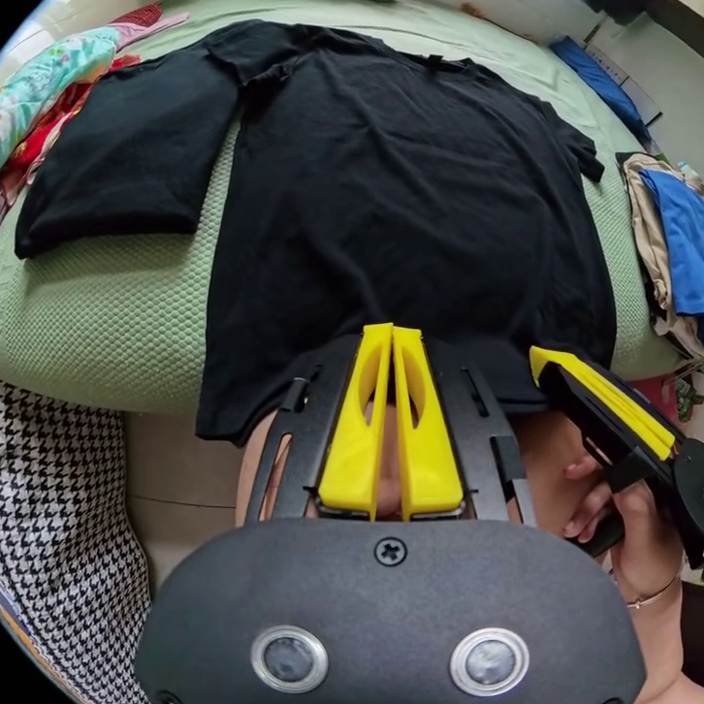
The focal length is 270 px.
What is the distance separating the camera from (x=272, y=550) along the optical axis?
49 millimetres

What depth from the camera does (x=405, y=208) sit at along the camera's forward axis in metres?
0.26

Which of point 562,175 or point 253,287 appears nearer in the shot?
point 253,287

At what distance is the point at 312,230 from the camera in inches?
9.64

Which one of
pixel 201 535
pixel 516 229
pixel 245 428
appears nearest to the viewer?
pixel 245 428

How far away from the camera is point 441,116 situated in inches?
11.76

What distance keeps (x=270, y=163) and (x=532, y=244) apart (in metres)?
0.32

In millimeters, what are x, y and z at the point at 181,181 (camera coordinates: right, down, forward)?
(-175, -162, 211)

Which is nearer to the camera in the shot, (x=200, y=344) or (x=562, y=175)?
(x=200, y=344)

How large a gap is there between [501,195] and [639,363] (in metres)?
0.41

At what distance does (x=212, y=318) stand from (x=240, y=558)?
231mm

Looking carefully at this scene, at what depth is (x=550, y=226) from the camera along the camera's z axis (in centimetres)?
27.1

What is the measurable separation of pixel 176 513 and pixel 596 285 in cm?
106.7

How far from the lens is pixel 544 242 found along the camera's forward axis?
0.866 feet

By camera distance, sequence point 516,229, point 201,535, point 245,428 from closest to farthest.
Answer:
point 245,428 → point 516,229 → point 201,535

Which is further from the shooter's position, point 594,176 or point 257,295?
point 594,176

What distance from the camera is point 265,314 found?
0.783 ft

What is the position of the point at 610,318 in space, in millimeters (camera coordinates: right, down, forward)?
(355, -46, 263)

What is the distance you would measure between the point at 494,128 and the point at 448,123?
0.286 ft

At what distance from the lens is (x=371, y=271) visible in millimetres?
243

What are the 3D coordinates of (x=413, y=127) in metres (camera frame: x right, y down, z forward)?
(0.071, -0.304, 0.286)

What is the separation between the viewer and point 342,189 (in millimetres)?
253
